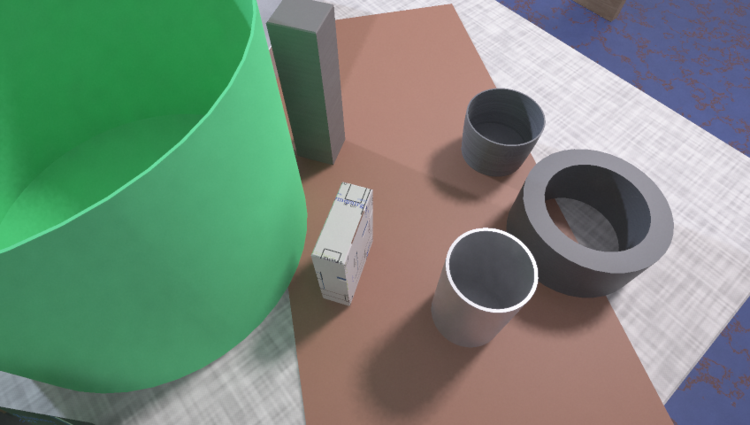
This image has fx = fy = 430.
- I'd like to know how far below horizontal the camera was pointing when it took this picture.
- 59°
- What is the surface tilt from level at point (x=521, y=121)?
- 85°
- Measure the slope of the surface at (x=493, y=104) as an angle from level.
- 86°
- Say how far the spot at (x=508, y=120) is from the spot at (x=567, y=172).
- 87 mm
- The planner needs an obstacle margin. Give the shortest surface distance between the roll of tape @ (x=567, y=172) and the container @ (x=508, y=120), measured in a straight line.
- 18 mm
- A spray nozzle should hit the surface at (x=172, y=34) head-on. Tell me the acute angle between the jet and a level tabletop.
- 0°
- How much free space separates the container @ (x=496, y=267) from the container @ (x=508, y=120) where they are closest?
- 99 mm
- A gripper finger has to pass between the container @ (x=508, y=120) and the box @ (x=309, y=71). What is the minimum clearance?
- 107 mm
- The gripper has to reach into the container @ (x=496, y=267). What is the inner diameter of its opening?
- 51 mm
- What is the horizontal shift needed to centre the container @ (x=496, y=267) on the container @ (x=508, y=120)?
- 160 mm
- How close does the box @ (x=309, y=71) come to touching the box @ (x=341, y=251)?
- 73 mm
